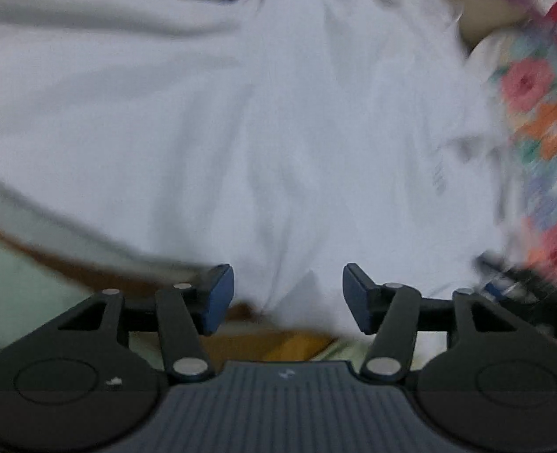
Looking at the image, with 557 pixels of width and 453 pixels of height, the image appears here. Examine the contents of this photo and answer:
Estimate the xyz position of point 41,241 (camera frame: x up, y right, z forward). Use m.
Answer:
(-0.010, -0.114, 0.129)

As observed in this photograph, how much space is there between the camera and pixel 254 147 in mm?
208

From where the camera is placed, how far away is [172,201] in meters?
0.172

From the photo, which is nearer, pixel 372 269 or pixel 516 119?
pixel 372 269

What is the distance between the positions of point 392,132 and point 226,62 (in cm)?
18.6

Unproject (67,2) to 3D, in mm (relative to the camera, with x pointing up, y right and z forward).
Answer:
(137, -136, 139)

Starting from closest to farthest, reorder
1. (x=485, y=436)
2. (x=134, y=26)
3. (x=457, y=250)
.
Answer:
(x=485, y=436), (x=134, y=26), (x=457, y=250)

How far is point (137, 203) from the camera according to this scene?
16.1 cm

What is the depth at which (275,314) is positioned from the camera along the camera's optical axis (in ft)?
0.651

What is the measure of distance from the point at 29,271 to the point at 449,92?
551 mm

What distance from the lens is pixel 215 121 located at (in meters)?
0.194

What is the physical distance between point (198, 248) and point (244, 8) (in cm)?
19.0

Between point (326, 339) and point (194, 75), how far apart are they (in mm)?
198

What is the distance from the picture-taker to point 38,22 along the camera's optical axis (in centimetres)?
12.8

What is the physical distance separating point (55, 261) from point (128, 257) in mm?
38

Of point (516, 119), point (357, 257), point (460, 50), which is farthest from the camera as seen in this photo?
point (516, 119)

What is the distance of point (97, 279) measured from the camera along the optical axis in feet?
0.468

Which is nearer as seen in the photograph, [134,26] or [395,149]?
[134,26]

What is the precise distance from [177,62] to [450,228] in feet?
1.112

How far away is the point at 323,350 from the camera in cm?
21.8

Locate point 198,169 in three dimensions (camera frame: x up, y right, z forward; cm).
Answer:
(3.2, -4.6, 18.3)

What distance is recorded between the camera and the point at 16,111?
124mm

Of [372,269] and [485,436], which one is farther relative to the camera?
[372,269]
